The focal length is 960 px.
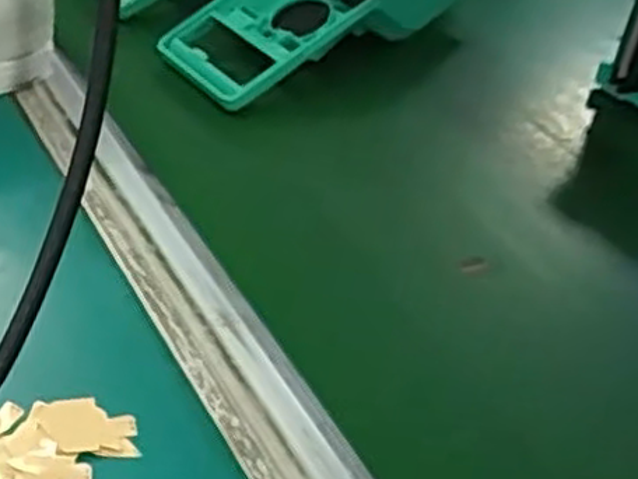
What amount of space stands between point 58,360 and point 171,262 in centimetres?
7.9

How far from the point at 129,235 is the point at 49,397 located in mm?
111

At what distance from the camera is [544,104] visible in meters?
0.576

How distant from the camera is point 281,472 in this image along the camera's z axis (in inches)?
14.58

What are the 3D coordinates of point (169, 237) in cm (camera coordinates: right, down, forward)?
(-7.4, -0.1, 47.0)

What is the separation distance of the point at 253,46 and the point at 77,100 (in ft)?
0.356

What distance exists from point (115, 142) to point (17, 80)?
3.10 inches

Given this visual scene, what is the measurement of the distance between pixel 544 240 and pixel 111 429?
9.69 inches

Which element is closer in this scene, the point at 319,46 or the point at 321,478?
the point at 321,478

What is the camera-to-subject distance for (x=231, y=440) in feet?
1.249

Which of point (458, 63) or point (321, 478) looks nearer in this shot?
point (321, 478)

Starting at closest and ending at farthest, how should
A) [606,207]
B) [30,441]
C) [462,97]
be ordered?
[30,441] < [606,207] < [462,97]

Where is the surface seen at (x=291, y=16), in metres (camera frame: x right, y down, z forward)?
(-0.021, -0.132, 0.607)

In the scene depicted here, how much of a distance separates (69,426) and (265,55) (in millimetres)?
283

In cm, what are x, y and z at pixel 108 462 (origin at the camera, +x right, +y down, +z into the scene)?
(-8.2, 8.7, 36.3)

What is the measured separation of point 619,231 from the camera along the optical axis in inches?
20.08

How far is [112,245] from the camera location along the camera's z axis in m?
0.466

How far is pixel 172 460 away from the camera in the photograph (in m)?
0.369

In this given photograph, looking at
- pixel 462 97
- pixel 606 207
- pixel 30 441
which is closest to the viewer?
pixel 30 441

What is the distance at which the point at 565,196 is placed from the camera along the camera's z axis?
53.5 centimetres

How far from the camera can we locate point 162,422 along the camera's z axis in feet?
1.250

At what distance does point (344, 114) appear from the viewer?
577 mm
